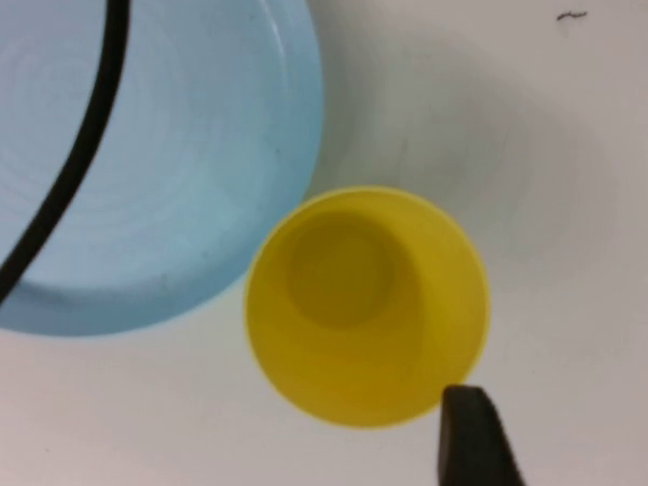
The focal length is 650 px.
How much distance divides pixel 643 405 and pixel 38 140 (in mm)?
311

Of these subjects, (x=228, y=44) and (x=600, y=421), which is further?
(x=600, y=421)

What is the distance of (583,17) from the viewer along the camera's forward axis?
0.300 m

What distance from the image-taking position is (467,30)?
29.7 centimetres

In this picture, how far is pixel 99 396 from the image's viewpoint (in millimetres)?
304

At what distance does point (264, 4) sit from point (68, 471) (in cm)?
23.3

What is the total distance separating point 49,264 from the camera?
0.290 meters

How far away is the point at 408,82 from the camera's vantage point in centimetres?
29.7

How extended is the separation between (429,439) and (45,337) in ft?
0.615

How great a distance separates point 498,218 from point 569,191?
0.036 m

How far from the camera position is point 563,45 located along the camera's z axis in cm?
30.1

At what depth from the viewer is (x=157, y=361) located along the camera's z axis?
0.996ft

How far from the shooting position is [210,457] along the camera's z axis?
0.312 meters

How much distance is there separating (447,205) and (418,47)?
7.3 centimetres

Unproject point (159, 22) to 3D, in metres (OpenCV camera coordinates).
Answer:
(-0.071, -0.095, 0.282)

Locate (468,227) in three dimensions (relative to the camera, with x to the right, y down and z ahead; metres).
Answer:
(0.068, -0.007, 0.308)

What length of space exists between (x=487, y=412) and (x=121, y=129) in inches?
9.02

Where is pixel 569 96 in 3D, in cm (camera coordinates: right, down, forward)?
(11.3, -6.8, 30.4)

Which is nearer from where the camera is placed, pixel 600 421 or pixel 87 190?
pixel 87 190

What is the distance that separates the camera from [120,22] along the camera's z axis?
0.280 meters
